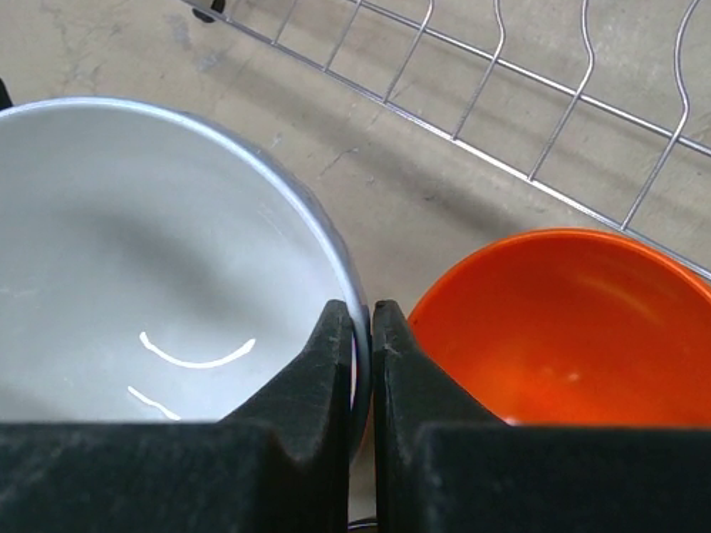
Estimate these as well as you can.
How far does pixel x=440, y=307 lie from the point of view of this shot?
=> approximately 20.1 centimetres
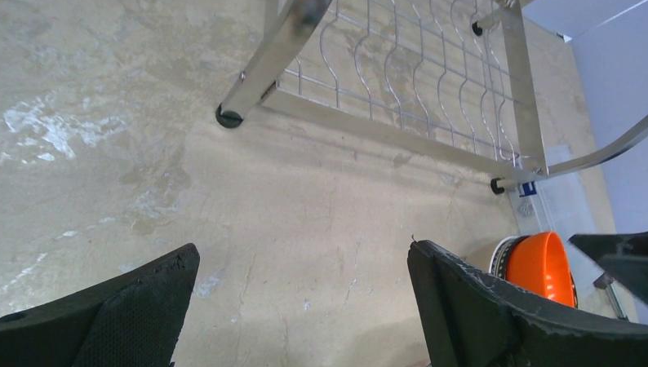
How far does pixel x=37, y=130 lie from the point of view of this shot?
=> approximately 23.0 centimetres
